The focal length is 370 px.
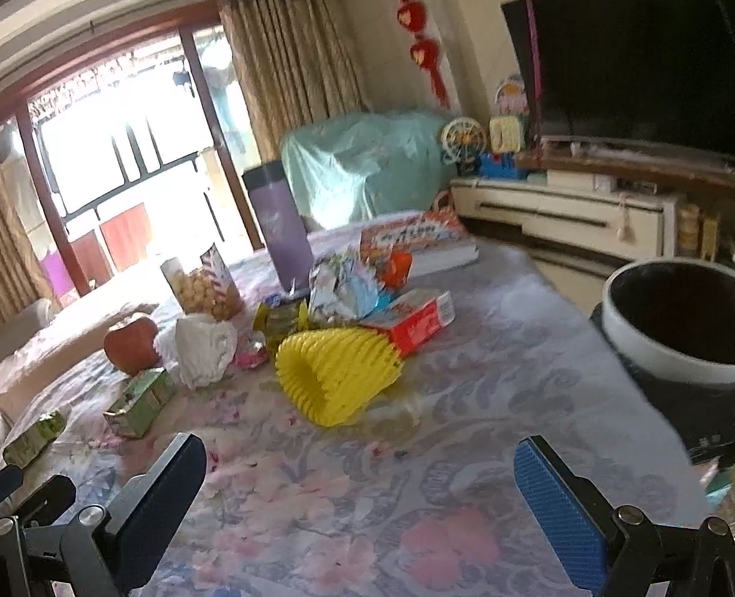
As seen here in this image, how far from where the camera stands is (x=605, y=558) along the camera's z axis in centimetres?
4.9

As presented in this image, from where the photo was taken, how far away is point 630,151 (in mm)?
1087

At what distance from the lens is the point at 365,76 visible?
2.42m

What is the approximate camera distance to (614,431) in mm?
187

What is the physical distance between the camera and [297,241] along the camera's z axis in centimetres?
52.0

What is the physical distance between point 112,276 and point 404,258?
3.10 meters

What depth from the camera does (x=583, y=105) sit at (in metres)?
1.19

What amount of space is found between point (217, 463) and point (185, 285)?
0.980 feet

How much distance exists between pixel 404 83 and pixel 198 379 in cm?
236.9

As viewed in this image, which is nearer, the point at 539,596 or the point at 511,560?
the point at 539,596

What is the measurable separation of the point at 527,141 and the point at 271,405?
1692mm

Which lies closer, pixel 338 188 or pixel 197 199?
pixel 338 188

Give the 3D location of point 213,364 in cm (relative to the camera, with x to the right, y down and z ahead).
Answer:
(-16.9, 7.0, 37.8)

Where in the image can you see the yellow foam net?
(336,370)

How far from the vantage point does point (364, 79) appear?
2445 mm

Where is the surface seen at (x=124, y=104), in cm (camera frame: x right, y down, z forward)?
(-207.1, -174.9, 238.7)

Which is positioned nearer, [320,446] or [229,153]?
[320,446]

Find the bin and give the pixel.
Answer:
[695,316]

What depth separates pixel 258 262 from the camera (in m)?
0.73
